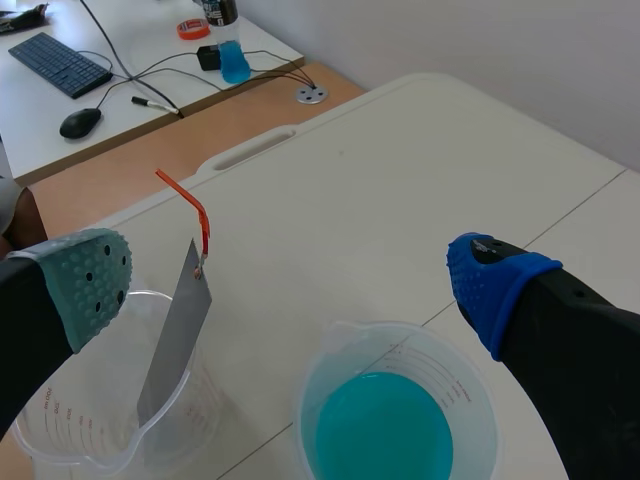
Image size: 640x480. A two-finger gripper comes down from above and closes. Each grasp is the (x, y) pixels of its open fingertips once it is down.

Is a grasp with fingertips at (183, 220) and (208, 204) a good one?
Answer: Yes

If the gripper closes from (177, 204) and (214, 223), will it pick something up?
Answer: No

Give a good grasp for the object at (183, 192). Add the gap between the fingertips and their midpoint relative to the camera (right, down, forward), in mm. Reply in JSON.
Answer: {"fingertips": [[181, 220], [209, 204]], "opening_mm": 31, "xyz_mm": [-124, -24, 373]}

